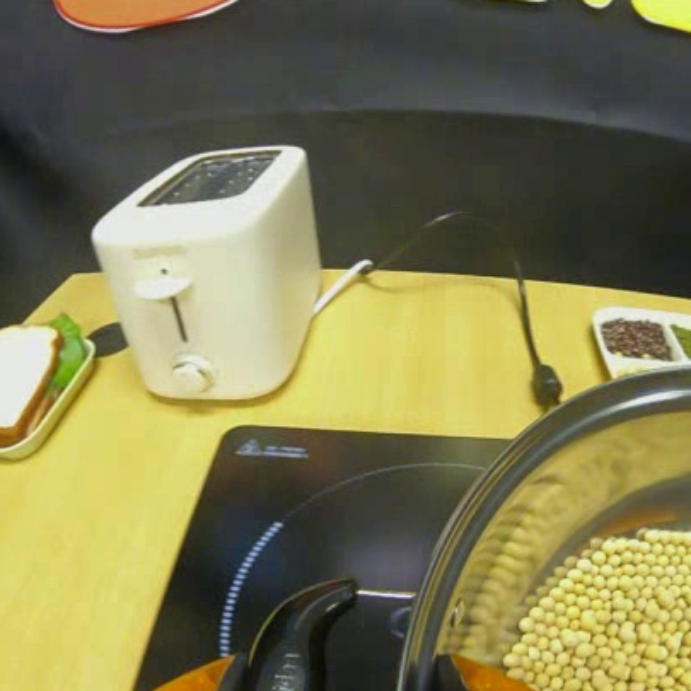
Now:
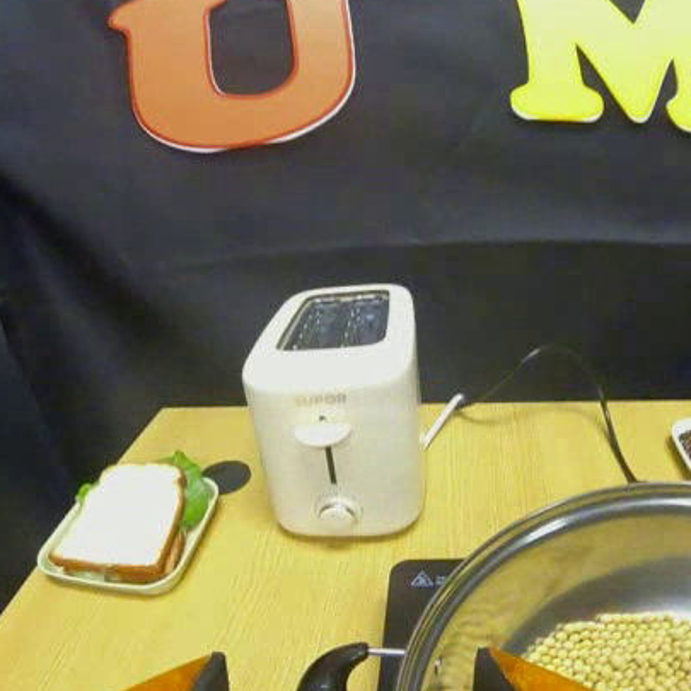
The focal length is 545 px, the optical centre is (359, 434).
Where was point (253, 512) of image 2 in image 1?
[126, 375]
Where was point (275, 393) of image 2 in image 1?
[120, 246]
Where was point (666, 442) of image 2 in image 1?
[585, 329]
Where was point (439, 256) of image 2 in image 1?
[356, 123]
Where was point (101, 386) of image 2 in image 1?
[20, 264]
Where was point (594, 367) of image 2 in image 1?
[515, 243]
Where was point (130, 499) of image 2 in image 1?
[5, 361]
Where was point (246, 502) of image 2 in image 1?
[122, 365]
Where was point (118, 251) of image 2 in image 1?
[35, 129]
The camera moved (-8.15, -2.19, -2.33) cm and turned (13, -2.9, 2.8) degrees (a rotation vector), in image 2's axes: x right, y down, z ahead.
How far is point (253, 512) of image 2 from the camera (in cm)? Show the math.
Match in image 1: (126, 375)
Lens distortion: too large to triangulate
Depth ≈ 45.7 cm
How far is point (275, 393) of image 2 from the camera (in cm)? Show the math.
Match in image 1: (120, 246)
Lens distortion: too large to triangulate
Depth ≈ 34.6 cm
